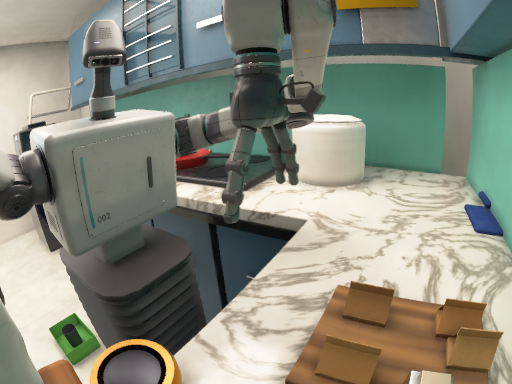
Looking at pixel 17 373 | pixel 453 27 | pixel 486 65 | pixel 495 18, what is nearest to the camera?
pixel 17 373

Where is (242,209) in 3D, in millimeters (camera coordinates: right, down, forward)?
(-46, 60, 906)

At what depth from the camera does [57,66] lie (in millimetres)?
2845

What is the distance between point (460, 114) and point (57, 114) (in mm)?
4554

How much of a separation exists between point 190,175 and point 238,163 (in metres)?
0.984

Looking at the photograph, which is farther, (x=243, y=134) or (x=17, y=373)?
(x=243, y=134)

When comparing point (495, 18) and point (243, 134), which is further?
point (495, 18)

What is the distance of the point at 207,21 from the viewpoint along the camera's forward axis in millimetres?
1223

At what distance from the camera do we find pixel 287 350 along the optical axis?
350mm

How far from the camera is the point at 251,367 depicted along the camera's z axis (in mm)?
323

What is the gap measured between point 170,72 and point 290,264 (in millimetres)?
1441

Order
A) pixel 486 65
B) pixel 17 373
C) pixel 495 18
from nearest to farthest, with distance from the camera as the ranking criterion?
pixel 17 373
pixel 495 18
pixel 486 65

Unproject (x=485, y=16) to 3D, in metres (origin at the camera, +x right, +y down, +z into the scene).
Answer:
(0.510, -0.390, 0.338)

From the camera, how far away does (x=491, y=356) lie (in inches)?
8.31

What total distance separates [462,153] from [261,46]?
1547 millimetres

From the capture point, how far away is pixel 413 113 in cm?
113.1

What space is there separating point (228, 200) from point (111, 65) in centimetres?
41.6

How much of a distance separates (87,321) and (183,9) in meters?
2.162

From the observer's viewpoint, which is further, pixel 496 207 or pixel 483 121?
pixel 483 121

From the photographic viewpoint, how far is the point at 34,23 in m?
1.889

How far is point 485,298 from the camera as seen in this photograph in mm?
357

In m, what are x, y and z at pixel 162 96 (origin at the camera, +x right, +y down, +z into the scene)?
(-0.763, -0.780, 1.985)

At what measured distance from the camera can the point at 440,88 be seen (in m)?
1.014
